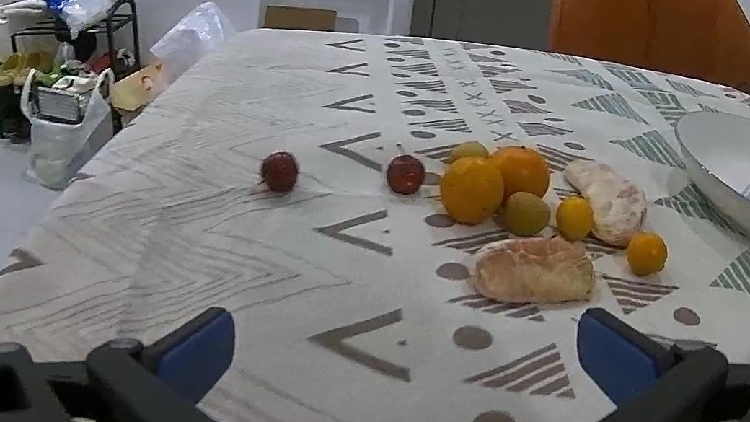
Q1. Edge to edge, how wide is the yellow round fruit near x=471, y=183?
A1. I'd put it at 3.7 centimetres.

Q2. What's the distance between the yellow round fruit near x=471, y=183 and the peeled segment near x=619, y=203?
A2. Close to 10.5 centimetres.

